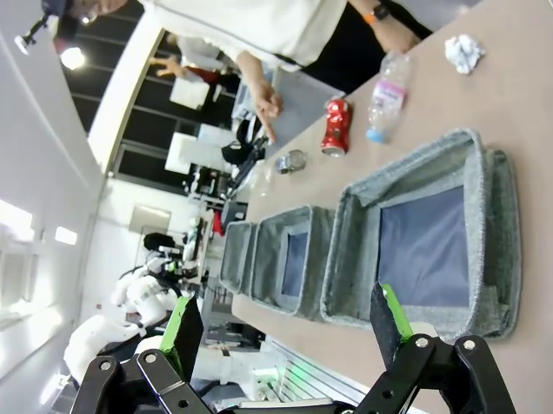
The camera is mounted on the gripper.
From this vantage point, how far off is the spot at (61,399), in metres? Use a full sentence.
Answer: The spot at (61,399) has a depth from the camera of 3.0m.
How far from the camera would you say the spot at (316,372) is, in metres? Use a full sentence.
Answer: The spot at (316,372) lies at roughly 0.8m from the camera.
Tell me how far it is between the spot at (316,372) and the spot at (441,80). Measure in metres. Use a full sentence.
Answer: From the spot at (316,372) to the spot at (441,80) it is 0.8m.
